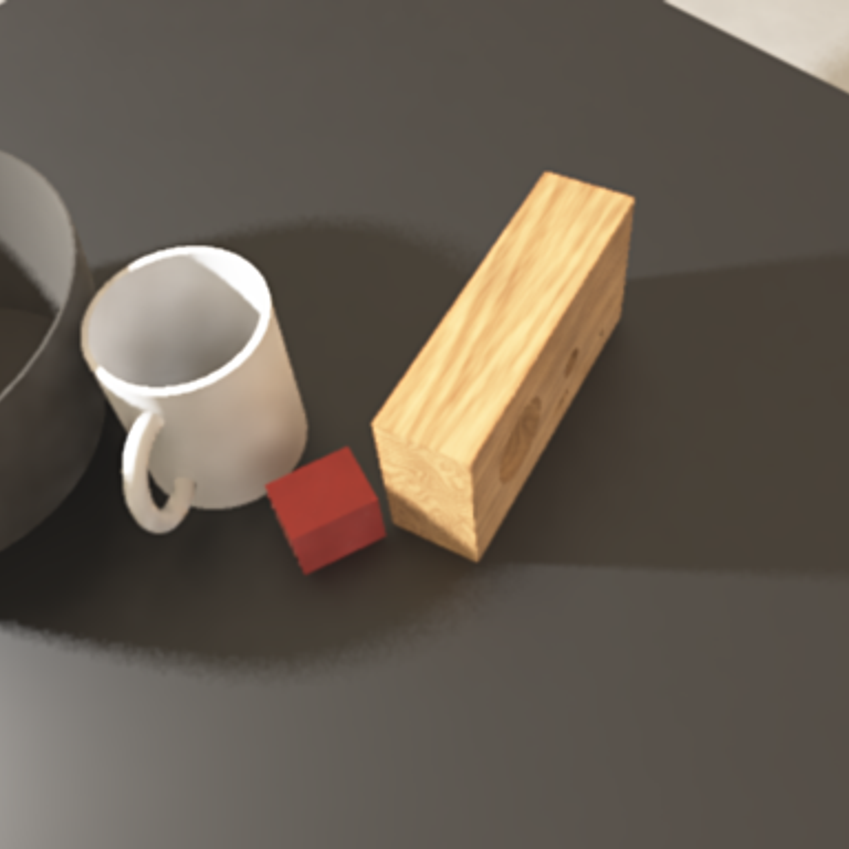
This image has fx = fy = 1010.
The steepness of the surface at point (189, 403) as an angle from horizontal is 89°.
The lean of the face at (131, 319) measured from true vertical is 0°.
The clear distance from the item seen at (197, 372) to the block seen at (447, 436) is 60 millimeters.
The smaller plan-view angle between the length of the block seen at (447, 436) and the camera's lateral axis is 61°.
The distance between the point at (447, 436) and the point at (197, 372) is 182 millimeters.
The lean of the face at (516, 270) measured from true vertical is 90°.
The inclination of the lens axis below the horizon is 55°.
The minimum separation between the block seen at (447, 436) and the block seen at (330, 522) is 6 millimeters.
